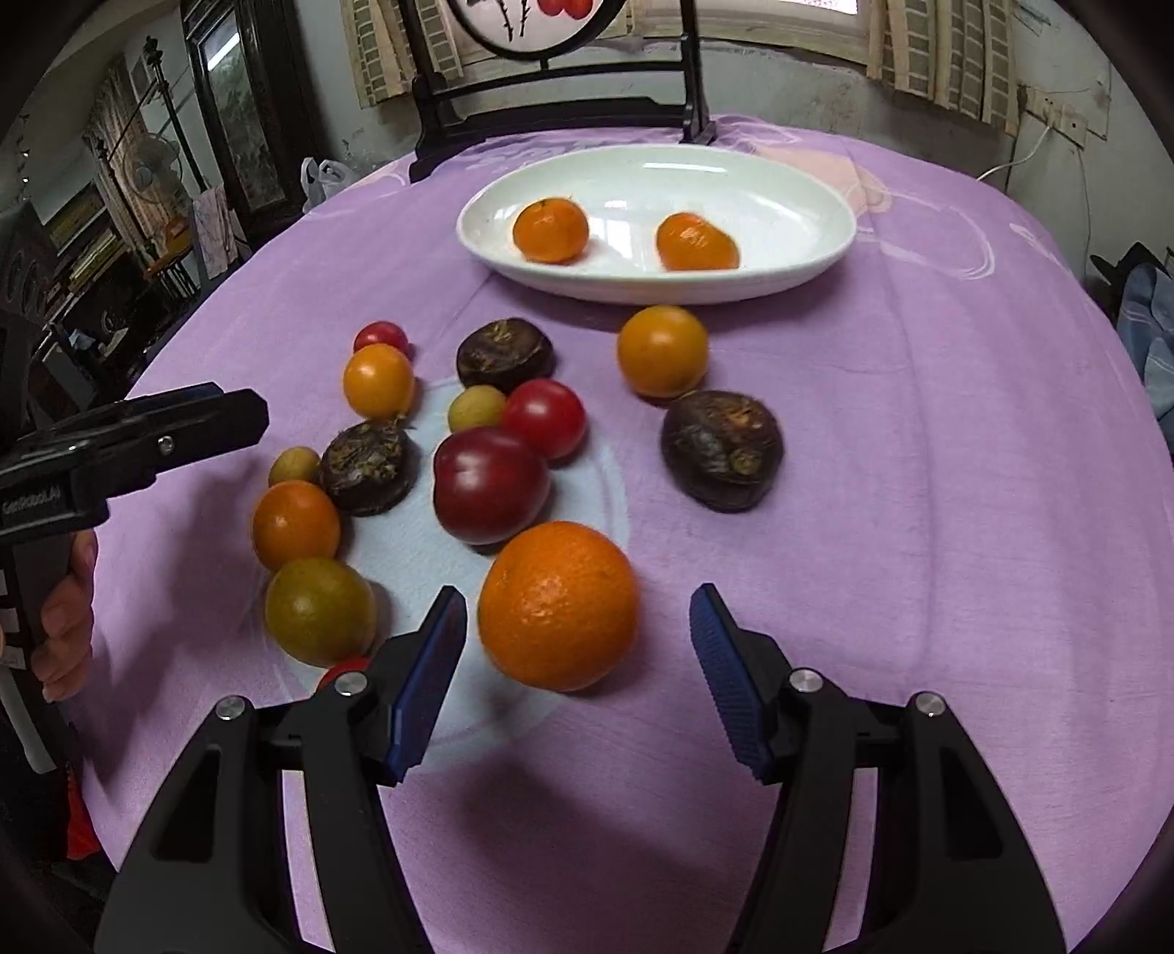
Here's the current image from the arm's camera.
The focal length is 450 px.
Query: For this image, determine the depth of the orange at pixel (560, 594).
Result: 9.8 centimetres
Query: The orange at pixel (560, 594) — how wide is it in reality?
Result: 3.8 centimetres
Query: How far does the red tomato at pixel (544, 412) lie from the point of view of this shot?
Result: 15.6 centimetres
Query: So how far away from us is the small fruit at pixel (376, 379) in this picture?
Result: 17.9 centimetres
